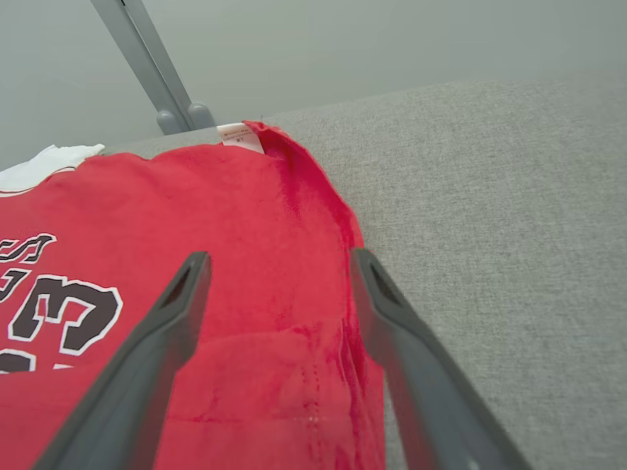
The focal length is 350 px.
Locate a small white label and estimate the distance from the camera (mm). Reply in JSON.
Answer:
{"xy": [240, 136], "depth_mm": 241}

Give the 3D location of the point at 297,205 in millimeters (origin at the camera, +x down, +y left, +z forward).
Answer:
(-17, 10, 208)

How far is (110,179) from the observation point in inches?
9.68

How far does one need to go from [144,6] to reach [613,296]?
642mm

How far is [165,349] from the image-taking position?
2.86 inches

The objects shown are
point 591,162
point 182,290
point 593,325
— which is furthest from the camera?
point 591,162

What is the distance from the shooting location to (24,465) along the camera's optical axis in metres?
0.132

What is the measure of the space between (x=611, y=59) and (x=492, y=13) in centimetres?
21.0

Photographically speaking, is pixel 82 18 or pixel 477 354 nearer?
pixel 477 354

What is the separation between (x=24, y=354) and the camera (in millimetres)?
175

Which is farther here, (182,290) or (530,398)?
(530,398)

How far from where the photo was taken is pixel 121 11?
50.8 cm

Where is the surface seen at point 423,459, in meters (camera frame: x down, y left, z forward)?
(0.039, -0.019, 0.064)

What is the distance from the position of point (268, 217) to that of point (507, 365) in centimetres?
13.1

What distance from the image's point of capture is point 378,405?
0.453ft

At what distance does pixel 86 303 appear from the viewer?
0.187 metres

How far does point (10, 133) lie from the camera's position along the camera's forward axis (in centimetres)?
67.4

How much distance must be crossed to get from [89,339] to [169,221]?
0.272ft
